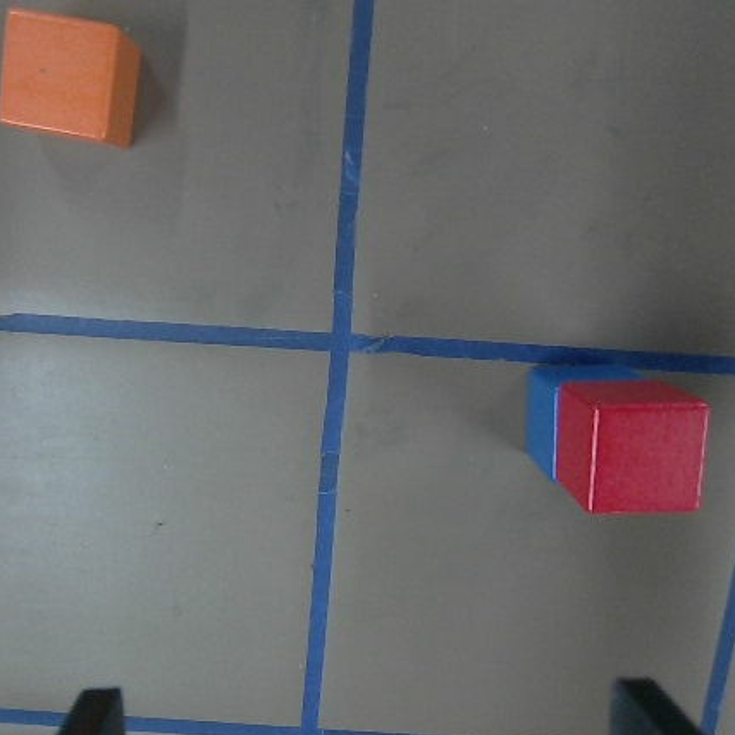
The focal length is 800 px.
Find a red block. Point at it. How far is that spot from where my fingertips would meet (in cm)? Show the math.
Where the fingertips would meet: at (361, 701), depth ~ 16.0 cm
Red block: at (630, 451), depth ~ 33.8 cm
Ahead = object depth - fingertip depth = 33.8 - 16.0 = 17.8 cm
Right of the fingertips ~ 12.7 cm
Down from the fingertips ~ -4.1 cm
Total distance = sqrt(ahead**2 + right**2 + down**2) = sqrt(17.8**2 + 12.7**2 + (-4.1)**2) = 22.2 cm
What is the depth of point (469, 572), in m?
0.455
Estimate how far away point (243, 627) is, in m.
0.464
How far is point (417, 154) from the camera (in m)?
0.402
